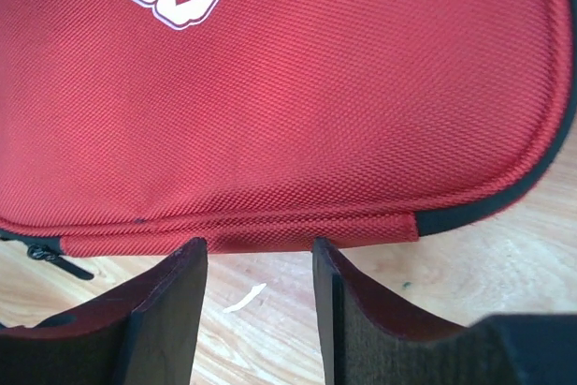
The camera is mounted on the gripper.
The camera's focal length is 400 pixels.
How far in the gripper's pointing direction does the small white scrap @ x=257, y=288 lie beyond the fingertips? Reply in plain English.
To be level with the small white scrap @ x=257, y=288, the gripper must still advance 3.4 centimeters.

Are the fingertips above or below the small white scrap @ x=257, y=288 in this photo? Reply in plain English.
The fingertips appear above the small white scrap @ x=257, y=288 in the photo.

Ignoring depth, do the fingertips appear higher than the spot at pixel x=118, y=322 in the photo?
Yes.

